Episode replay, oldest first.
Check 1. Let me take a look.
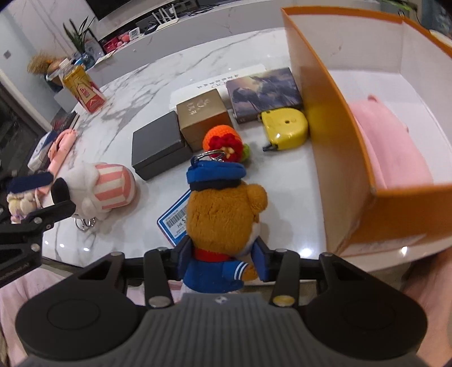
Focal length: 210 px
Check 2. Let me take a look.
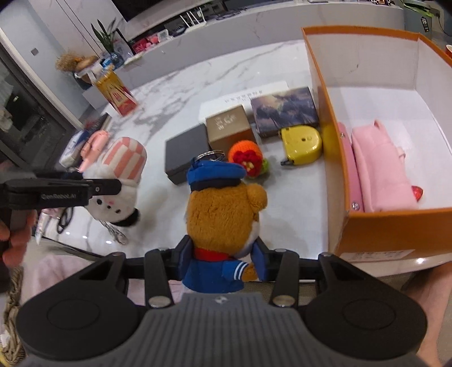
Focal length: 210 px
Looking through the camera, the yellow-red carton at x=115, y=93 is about 0.48 metres away.
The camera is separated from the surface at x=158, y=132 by 0.40 metres.
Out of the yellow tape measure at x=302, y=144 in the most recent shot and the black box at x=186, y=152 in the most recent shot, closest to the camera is the yellow tape measure.
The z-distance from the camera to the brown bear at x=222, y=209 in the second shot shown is 0.12 metres.
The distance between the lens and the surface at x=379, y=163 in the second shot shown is 0.12 metres.
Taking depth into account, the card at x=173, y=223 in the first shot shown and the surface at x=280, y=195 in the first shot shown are 0.11 metres apart.
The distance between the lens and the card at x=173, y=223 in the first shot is 0.20 metres.
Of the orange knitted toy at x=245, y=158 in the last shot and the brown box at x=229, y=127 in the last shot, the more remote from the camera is the brown box.
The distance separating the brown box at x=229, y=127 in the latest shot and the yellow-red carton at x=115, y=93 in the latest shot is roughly 0.42 metres.
